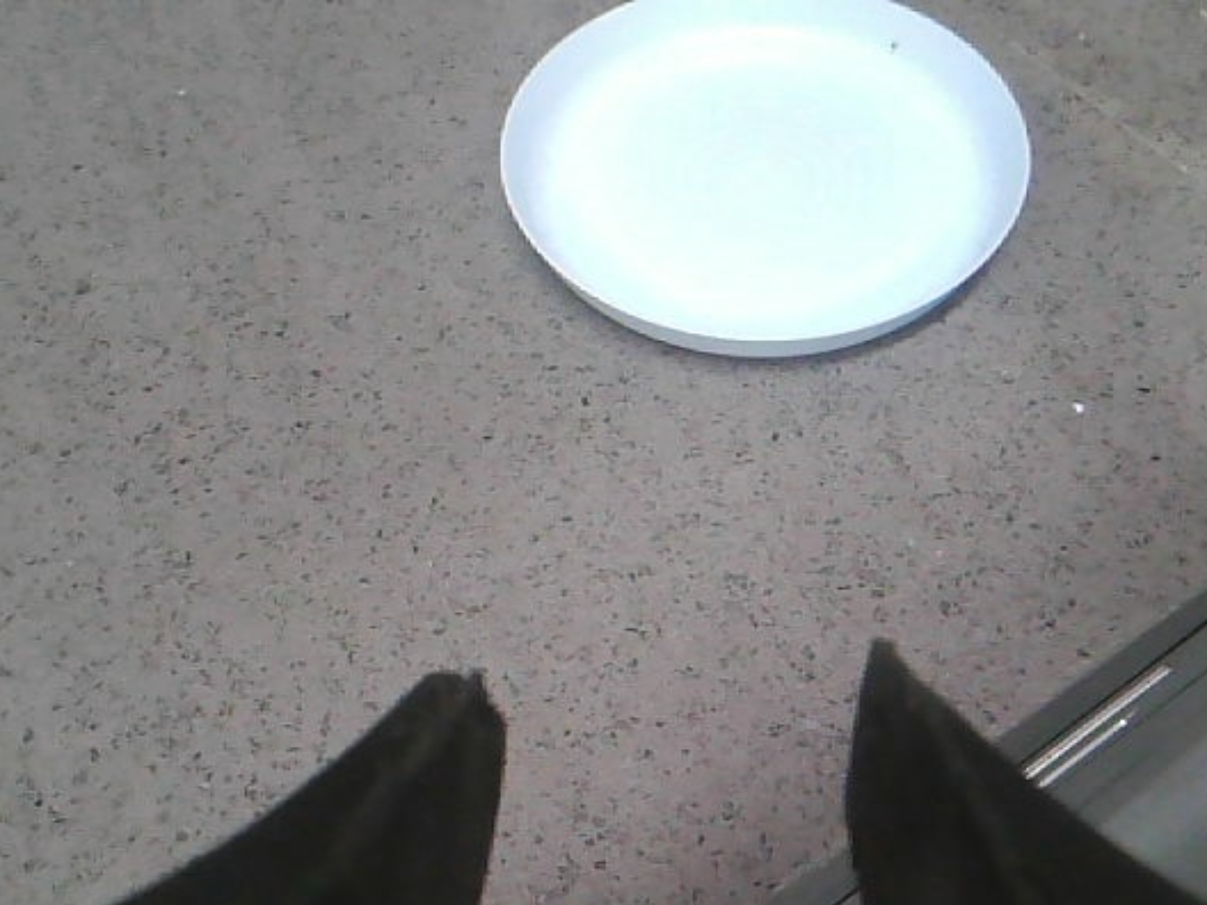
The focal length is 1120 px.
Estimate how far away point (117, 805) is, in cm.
29.3
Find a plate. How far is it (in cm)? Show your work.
Pixel: (757, 177)
Opposite edges: (504, 178), (1027, 178)
Size in pixels = 1027 - 504 = 523 px
Real size ≈ 18.0 cm
Distance from the camera = focal length · real size / size in pixels = 1120 · 18.0 / 523 = 38.5 cm
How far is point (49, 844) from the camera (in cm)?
28.8
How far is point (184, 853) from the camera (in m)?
0.28
